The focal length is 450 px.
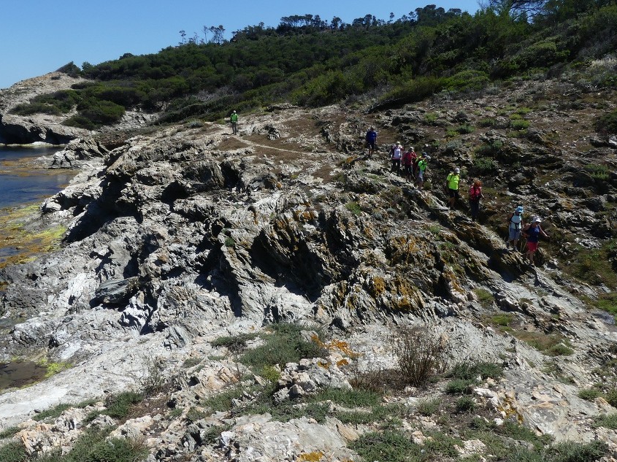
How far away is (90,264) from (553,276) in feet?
59.2

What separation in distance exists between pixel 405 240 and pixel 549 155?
7758 millimetres

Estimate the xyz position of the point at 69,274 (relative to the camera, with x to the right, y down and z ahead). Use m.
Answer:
(-10.46, 1.91, 19.53)

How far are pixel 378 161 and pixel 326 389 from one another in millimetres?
12878

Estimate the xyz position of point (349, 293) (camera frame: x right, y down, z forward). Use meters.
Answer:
(1.14, 1.75, 12.64)

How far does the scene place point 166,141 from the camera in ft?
93.8

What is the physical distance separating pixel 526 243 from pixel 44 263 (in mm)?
19267

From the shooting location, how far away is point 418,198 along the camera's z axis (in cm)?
1603

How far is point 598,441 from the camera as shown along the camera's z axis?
248 inches

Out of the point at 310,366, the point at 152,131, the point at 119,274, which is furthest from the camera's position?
the point at 152,131

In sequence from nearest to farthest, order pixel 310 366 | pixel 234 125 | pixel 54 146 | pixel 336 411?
pixel 336 411, pixel 310 366, pixel 234 125, pixel 54 146

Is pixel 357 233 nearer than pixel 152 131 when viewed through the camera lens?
Yes

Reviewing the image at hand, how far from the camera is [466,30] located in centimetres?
3821

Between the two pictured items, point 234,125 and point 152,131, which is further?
point 152,131

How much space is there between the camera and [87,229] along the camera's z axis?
82.9 ft

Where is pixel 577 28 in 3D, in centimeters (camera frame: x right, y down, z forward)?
(1854, -1397, 3176)

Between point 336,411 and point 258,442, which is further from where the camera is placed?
point 336,411

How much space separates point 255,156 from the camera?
74.2 feet

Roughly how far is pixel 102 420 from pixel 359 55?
53.9 metres

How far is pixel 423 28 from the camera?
43799 mm

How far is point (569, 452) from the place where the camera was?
6.10 meters

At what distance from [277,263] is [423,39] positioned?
32.2m

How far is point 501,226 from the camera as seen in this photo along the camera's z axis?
1484cm
